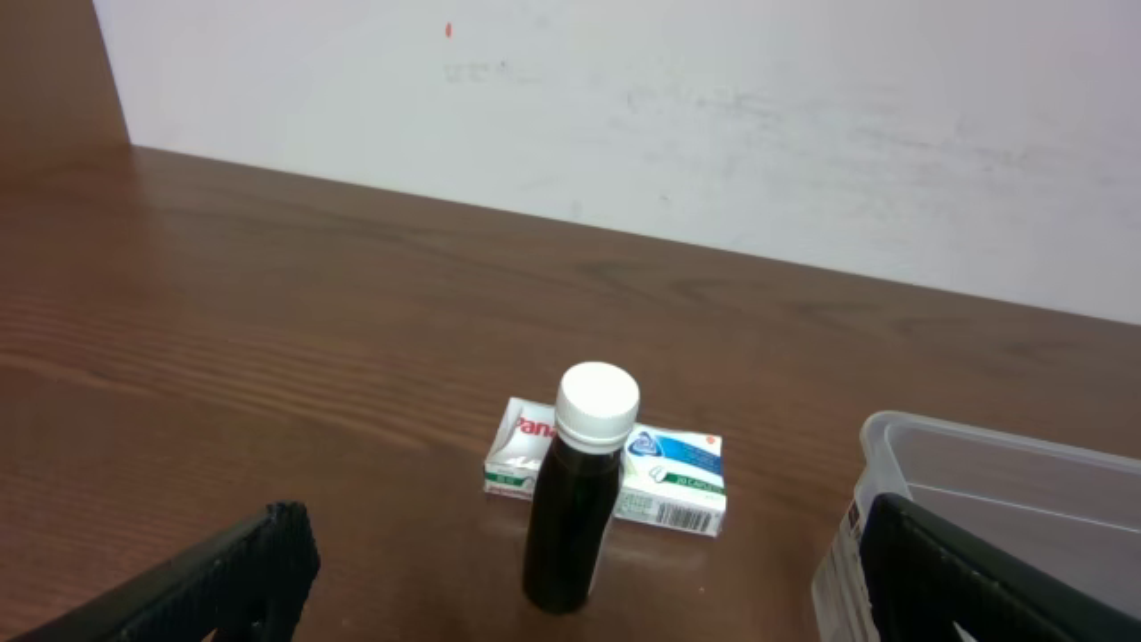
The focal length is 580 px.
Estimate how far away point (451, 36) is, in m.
0.545
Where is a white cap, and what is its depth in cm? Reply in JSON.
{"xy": [596, 407], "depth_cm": 20.4}
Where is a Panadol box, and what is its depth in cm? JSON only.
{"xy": [671, 496], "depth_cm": 28.0}
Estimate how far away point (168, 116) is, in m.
0.625
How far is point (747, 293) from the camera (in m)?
0.540
